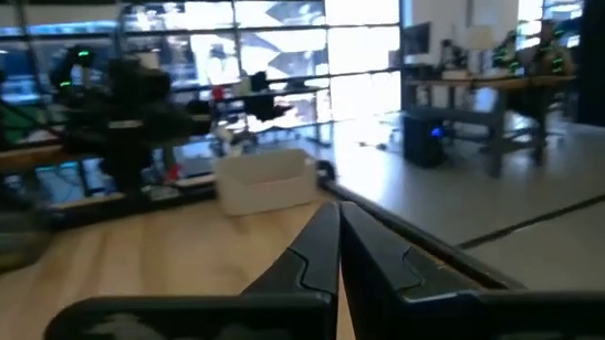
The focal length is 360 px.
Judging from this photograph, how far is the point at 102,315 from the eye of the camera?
3.6 centimetres

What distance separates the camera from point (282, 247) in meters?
0.54

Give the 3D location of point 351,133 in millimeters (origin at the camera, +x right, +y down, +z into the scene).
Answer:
(672, -514, 4951)

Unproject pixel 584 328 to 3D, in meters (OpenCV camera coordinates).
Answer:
(0.029, 0.016, 0.036)

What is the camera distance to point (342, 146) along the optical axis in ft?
15.46

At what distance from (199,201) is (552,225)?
7.599ft

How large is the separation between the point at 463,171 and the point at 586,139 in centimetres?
193.6

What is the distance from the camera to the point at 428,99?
411.4cm

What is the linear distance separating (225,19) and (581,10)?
13.596ft

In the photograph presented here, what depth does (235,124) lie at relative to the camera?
4.14 meters

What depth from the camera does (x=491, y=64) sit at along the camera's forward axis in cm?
320.1

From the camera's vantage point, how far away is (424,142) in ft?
11.48

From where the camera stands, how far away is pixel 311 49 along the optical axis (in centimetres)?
477.7

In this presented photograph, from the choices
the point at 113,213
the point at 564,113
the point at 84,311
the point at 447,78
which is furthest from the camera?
the point at 564,113

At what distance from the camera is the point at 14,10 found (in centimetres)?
357.6

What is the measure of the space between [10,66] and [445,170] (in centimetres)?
424.1

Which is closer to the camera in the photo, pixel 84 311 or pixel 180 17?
pixel 84 311

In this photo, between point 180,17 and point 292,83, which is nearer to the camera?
point 180,17

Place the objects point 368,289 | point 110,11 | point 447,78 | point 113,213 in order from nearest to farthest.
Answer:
point 368,289
point 113,213
point 447,78
point 110,11

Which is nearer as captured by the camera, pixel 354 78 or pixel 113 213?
pixel 113 213

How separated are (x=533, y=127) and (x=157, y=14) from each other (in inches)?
166.84

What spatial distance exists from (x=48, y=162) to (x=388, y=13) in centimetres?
466.6

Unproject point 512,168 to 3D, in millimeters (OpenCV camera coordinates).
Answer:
(1964, -17, 3311)
